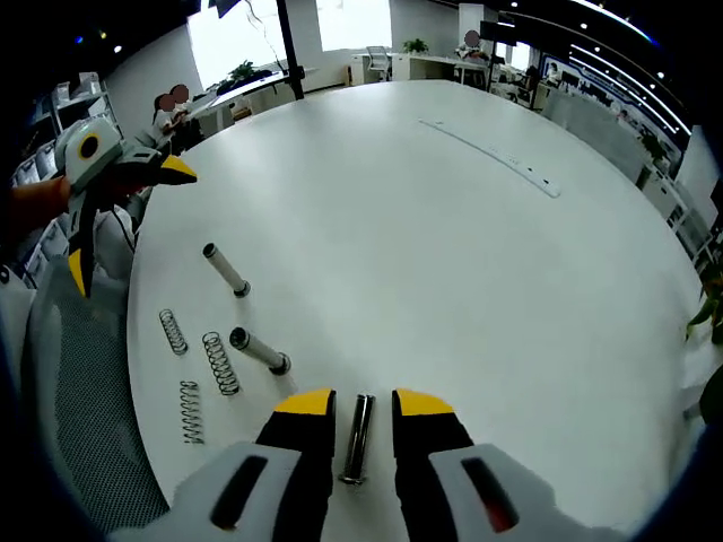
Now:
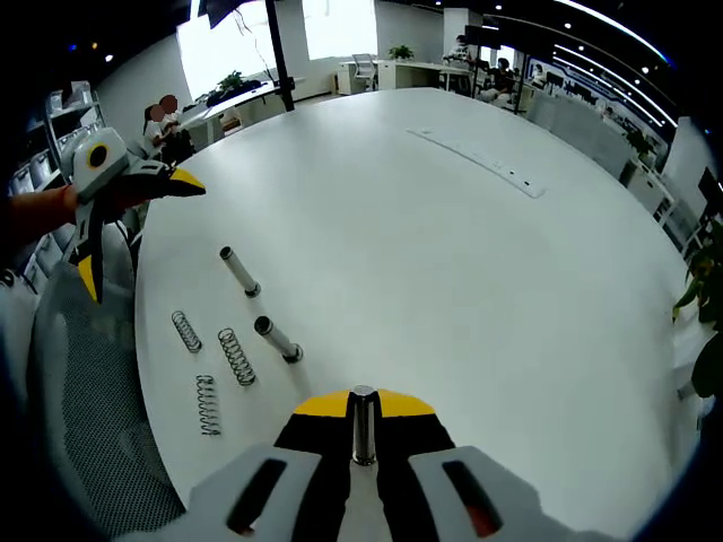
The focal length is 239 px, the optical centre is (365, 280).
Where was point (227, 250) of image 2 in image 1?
[211, 247]
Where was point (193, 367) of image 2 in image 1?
[178, 370]
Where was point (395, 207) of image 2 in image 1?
[404, 201]
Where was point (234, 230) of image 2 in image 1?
[229, 223]
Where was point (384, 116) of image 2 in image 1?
[396, 108]
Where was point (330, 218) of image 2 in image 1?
[331, 212]
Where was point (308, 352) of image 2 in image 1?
[297, 362]
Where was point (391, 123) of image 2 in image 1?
[403, 114]
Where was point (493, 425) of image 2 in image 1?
hidden
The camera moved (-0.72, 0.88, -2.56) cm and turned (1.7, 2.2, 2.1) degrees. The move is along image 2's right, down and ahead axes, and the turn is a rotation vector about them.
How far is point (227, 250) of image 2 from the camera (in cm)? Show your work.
In image 1: (211, 247)
Lens distortion: too large to triangulate
Depth ~ 16.8 cm
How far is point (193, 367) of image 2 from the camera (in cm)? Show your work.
In image 1: (178, 370)
Lens distortion: too large to triangulate
Depth ~ 17.0 cm
